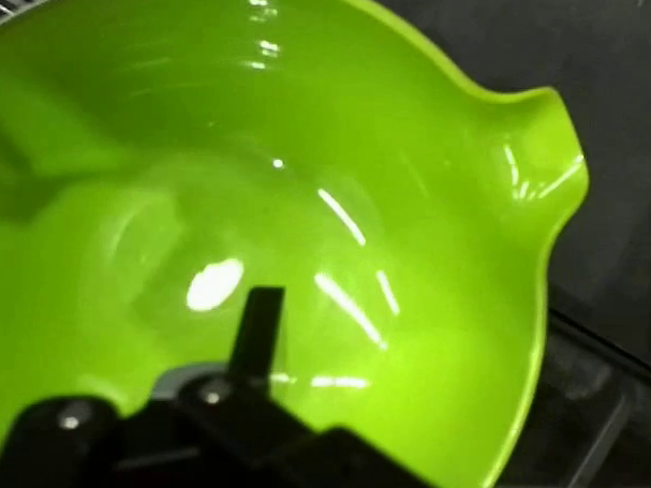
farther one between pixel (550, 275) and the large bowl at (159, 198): pixel (550, 275)
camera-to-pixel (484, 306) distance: 253 millimetres
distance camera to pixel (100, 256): 268 millimetres
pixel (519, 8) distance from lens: 410 millimetres
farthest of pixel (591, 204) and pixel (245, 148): pixel (591, 204)
